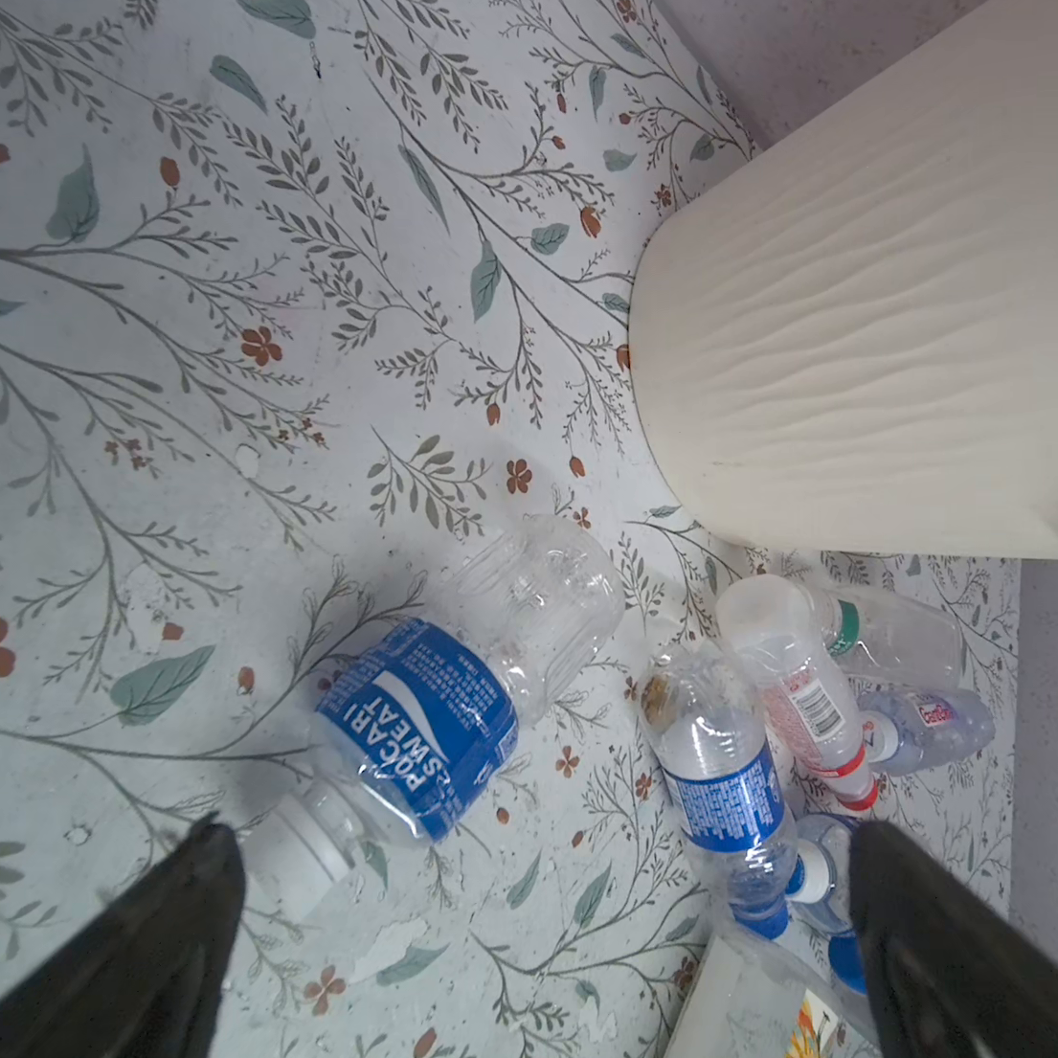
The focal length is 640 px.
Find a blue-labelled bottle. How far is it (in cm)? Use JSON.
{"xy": [419, 718], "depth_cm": 21.3}
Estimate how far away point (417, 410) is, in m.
0.289
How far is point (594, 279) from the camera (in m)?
0.366
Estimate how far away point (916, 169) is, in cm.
24.6
